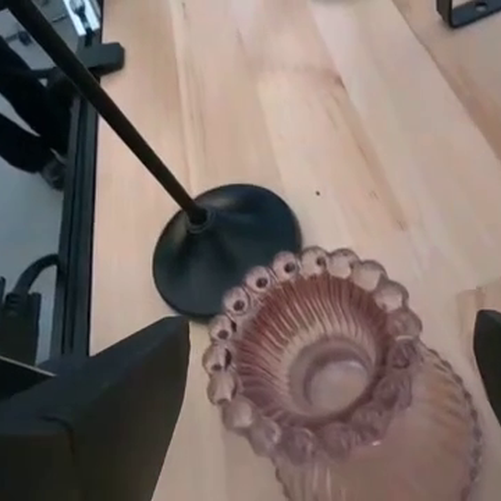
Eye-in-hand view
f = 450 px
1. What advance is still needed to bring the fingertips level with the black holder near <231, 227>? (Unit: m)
0.084m.
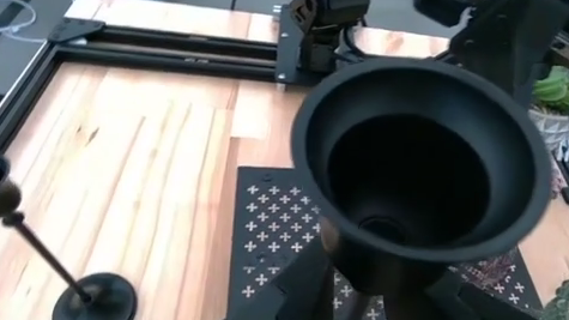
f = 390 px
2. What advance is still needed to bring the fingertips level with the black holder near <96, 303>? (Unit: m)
0.192m.
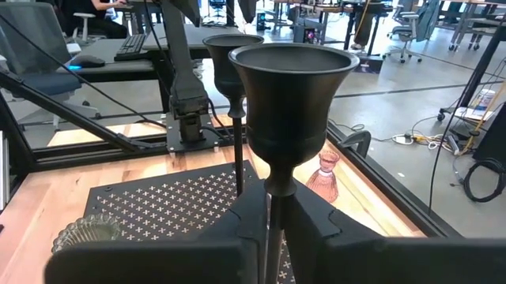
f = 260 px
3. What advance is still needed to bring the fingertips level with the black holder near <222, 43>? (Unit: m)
0.048m.
